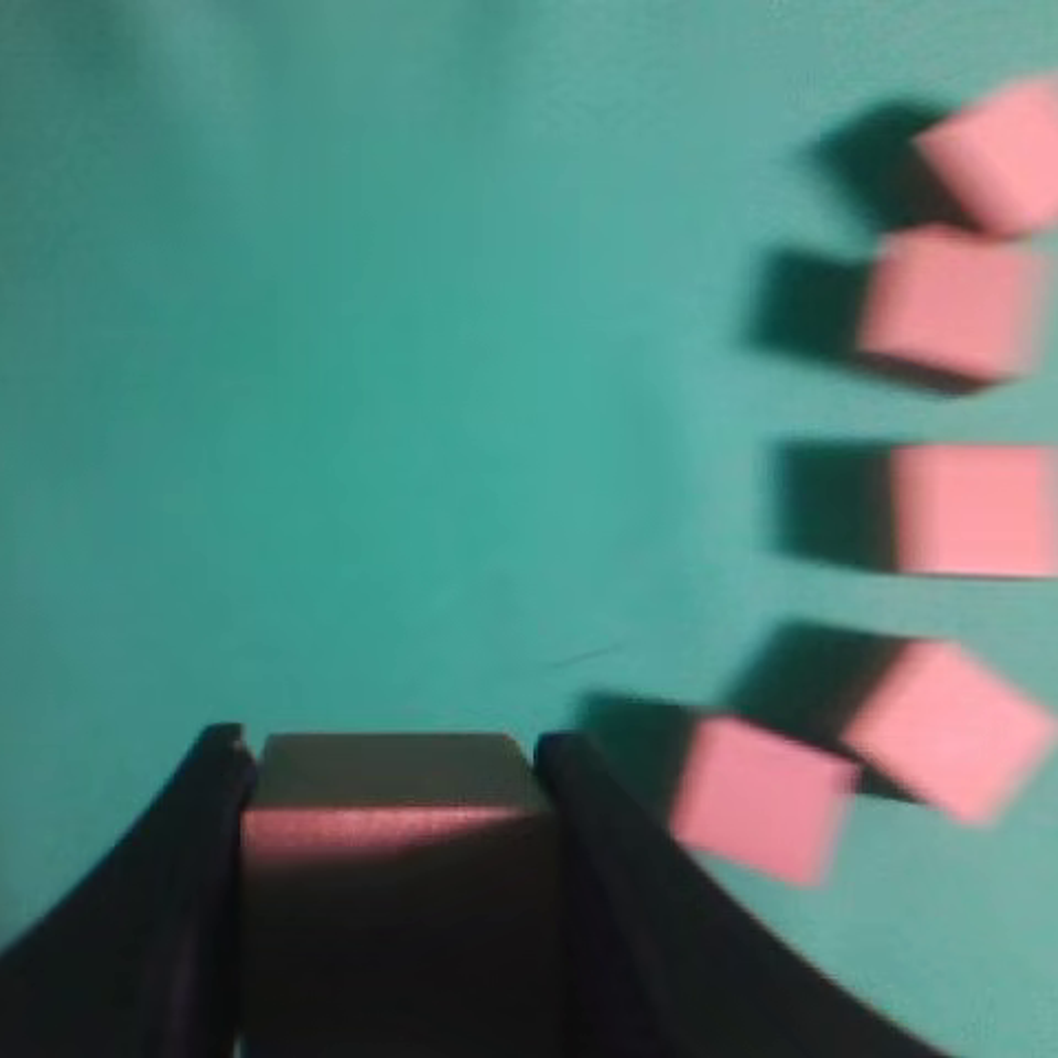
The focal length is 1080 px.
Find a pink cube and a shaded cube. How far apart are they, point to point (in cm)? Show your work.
Pink cube: at (761, 803), depth: about 25.2 cm
Shaded cube: at (400, 854), depth: about 9.9 cm
Offset across the image: about 9.2 cm
Depth offset = 25.2 - 9.9 = 15.3 cm
Total distance = sqrt(offset across the image^2 + depth offset^2) = sqrt(9.2^2 + 15.3^2) = 17.9 cm
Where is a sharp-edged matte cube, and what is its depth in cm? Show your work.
Position in the image: (1017, 155)
Opposite edges: (987, 98), (1057, 221)
Span in pixels = sqrt((1057 - 987)^2 + (221 - 98)^2) = 142 px
Physical span: about 3.3 cm
Depth = focal length * physical span / span in pixels = 1080 * 3.3 / 142 = 25.1 cm
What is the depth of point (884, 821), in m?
0.27
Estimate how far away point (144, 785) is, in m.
0.29
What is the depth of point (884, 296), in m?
0.25
